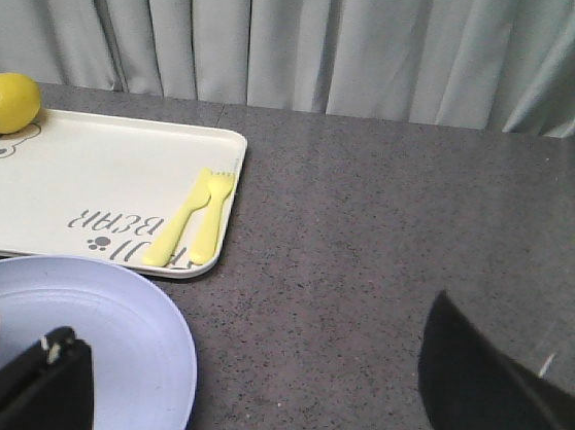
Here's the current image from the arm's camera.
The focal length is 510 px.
I want a half-size crop that includes the part of the plate at [136, 332]. Which half do I discard, right or left? Answer in JSON. Answer: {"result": "right"}
Would the plate at [136, 332] get closer to the centre if the camera's view shifted right? Answer in JSON. Answer: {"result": "no"}
